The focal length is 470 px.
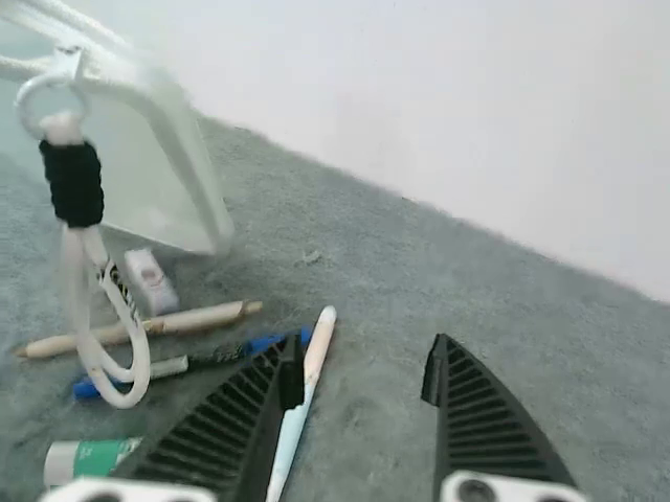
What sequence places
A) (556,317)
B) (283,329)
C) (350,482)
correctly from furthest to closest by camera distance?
(556,317) → (283,329) → (350,482)

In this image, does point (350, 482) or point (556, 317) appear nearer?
point (350, 482)

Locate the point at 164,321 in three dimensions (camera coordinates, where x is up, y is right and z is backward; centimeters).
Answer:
(-4.5, -11.6, -30.4)

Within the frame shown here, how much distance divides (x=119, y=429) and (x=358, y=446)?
5.03 inches

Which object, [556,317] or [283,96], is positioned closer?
[556,317]

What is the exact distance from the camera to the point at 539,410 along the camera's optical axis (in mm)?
314

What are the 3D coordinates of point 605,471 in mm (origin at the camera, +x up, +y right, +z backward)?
(-135, 160, -290)

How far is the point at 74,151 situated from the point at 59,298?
16.6 centimetres

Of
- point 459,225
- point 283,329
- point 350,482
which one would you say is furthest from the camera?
point 459,225

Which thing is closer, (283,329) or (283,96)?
(283,329)

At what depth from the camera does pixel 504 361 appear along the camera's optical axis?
1.119 feet

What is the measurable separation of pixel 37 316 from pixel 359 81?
351 millimetres

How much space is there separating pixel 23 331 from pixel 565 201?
1.449 ft

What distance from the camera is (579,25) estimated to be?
14.81 inches

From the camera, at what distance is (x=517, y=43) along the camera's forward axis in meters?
0.402

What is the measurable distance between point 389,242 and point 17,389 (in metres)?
0.292

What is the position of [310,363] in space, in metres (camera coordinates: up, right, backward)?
(-0.070, -0.022, -0.296)

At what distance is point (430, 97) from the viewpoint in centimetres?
45.7

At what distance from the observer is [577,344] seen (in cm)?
37.5

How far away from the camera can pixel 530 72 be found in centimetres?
40.8

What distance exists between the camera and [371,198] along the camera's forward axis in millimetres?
488

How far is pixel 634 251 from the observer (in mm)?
441

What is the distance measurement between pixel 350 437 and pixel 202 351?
4.09 inches
